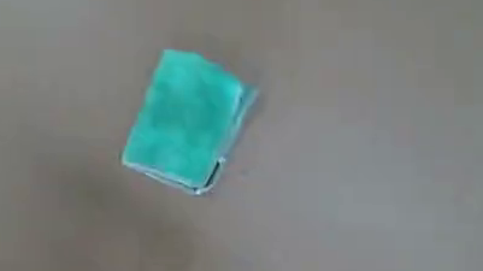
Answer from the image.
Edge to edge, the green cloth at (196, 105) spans 4.5 inches.
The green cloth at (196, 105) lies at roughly 21.1 inches from the camera.
